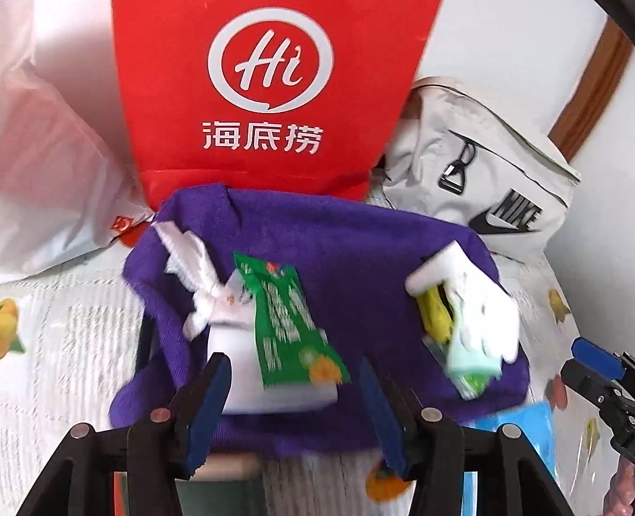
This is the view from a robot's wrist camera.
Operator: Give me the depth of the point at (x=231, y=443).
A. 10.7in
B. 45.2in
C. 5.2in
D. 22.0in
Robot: C. 5.2in
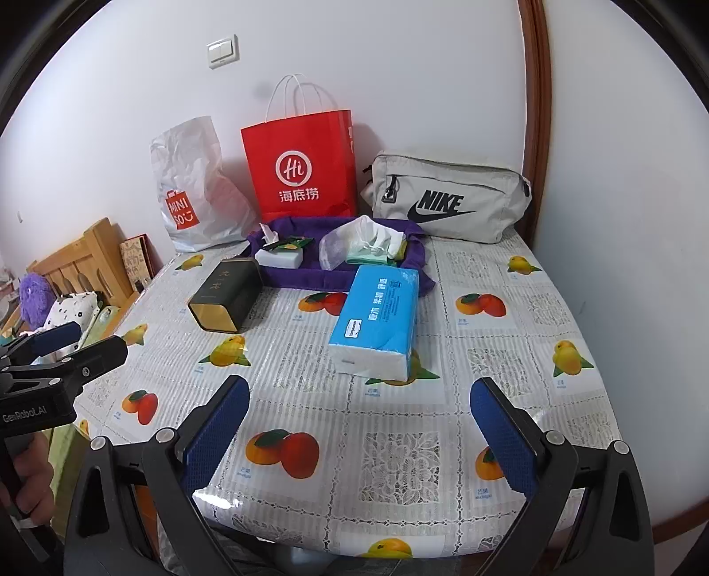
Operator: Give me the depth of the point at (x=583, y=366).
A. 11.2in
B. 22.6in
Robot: A. 11.2in
